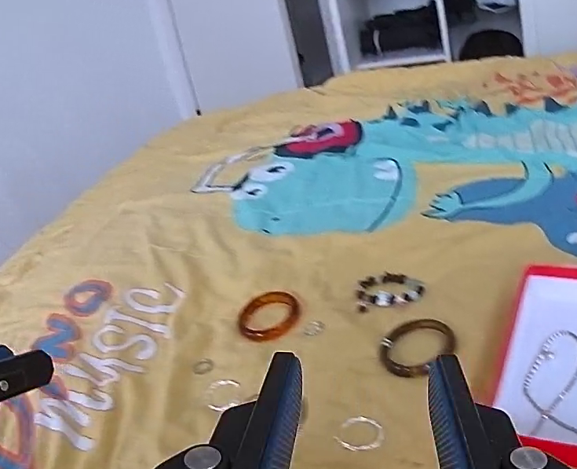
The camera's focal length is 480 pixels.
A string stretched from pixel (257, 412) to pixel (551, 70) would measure 129 cm.
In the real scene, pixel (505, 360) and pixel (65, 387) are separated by 50 cm, point to point.
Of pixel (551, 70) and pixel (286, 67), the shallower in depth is pixel (551, 70).
